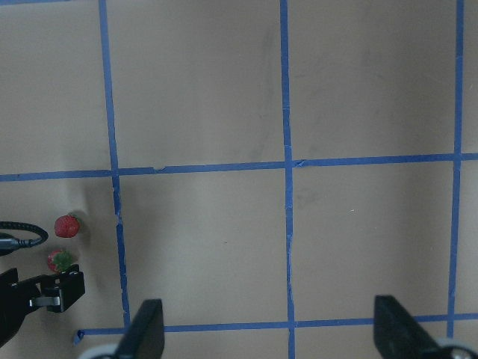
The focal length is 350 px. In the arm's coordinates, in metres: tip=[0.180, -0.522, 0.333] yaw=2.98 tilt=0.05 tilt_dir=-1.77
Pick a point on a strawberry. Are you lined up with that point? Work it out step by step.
Strawberry: pixel (67, 224)
Where the gripper would land: (250, 208)
Error right in the picture ~ -0.248 m
Error up in the picture ~ -0.013 m
Picture right, in the arm's axes = (cos(yaw), sin(yaw)) = (cos(2.98), sin(2.98)) = (-0.987, 0.161)
Picture up, in the arm's axes = (-sin(yaw), cos(yaw)) = (-0.161, -0.987)
Move = error right * picture right + error up * picture up = -0.248 * (-0.987, 0.161) + (-0.013) * (-0.161, -0.987) = (0.247, -0.027) m
Goal = tip + move = (0.180, -0.522) + (0.247, -0.027) = (0.427, -0.549) m
Distance to move = sqrt(0.247**2 + (-0.027)**2) = 0.248 m
Lined up (within 0.02 m)? 0.248 >= 0.02, so no
